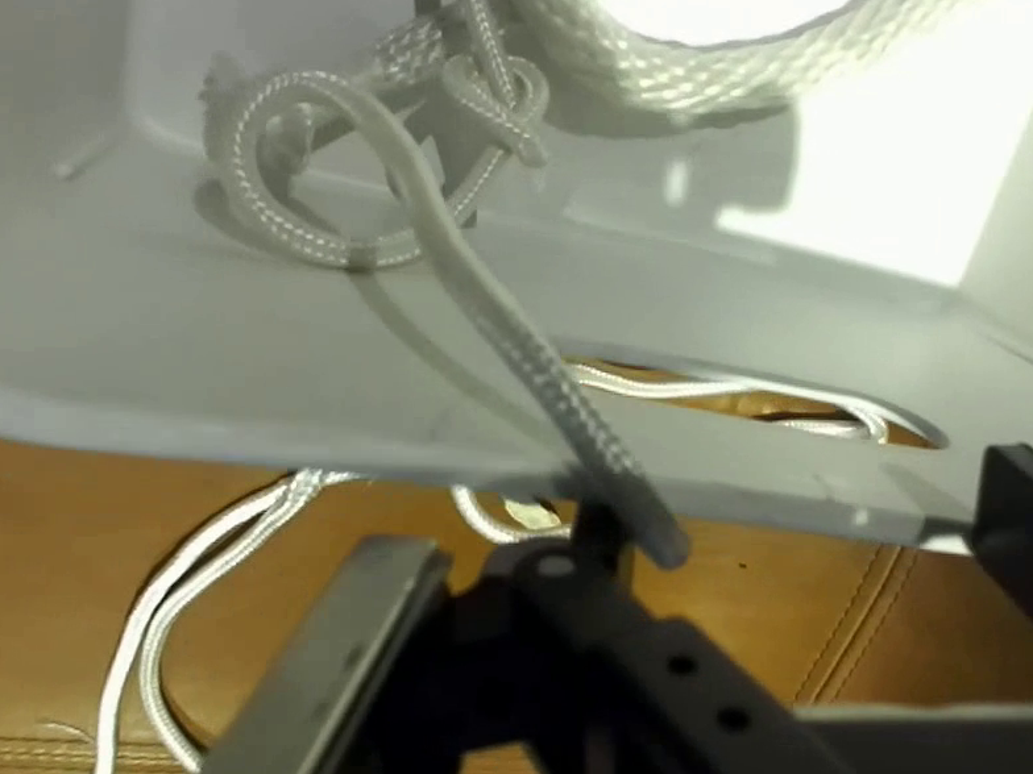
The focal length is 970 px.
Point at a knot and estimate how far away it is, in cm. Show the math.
Location: (507, 123)
Endpoints: (483, 126), (539, 70)
Size in pixels = √((539 − 483)² + (126 − 70)²) = 79 px
Actual size ≈ 2.2 cm
Distance = focal length × actual size / size in pixels = 970 × 2.2 / 79 = 27.0 cm
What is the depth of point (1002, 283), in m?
0.324
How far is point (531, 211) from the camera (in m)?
0.288
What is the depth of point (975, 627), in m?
0.343
